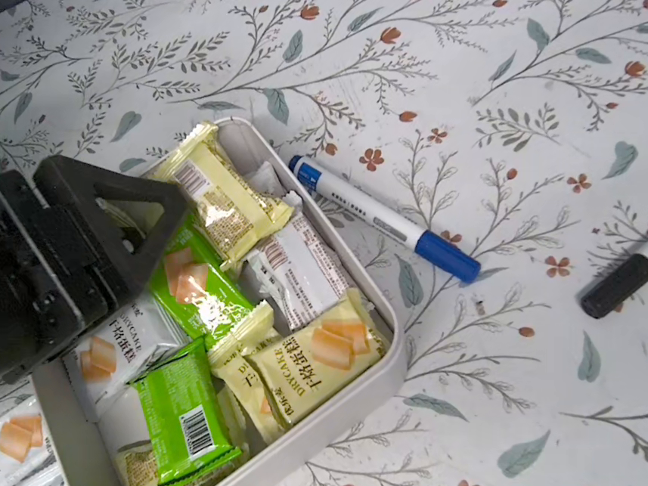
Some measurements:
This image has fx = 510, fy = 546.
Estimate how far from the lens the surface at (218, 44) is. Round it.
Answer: Maybe 18 inches.
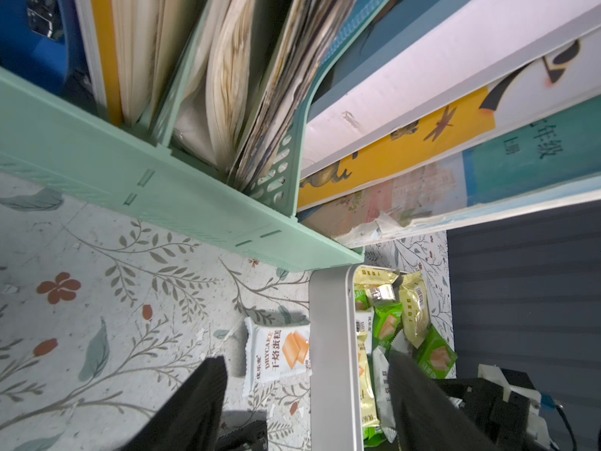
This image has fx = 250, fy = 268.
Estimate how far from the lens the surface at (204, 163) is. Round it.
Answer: Maybe 9 inches.
